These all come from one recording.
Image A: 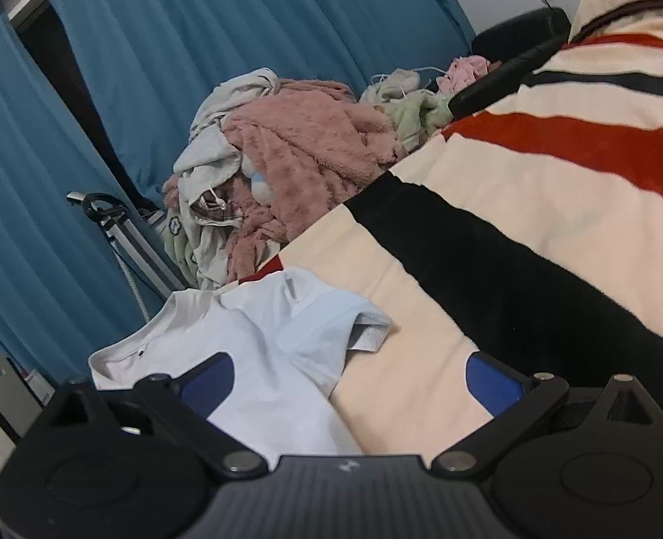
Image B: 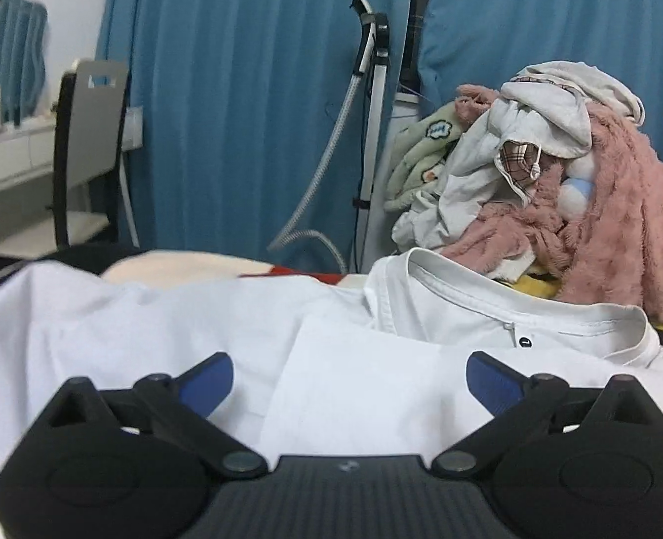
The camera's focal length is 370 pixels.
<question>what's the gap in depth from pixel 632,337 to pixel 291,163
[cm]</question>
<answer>108.1 cm.</answer>
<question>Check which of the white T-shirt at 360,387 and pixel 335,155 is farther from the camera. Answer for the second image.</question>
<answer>Pixel 335,155.</answer>
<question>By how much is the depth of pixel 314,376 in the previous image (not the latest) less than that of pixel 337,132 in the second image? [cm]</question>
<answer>78.0 cm.</answer>
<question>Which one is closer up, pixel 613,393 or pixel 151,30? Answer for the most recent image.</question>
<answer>Pixel 613,393.</answer>
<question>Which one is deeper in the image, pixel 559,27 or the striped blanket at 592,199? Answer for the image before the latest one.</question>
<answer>Pixel 559,27.</answer>
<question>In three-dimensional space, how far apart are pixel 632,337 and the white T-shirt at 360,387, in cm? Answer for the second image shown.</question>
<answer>22.5 cm.</answer>
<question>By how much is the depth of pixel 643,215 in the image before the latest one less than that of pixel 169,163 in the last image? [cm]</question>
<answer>120.1 cm.</answer>
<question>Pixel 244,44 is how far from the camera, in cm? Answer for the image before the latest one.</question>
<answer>131.1 cm.</answer>
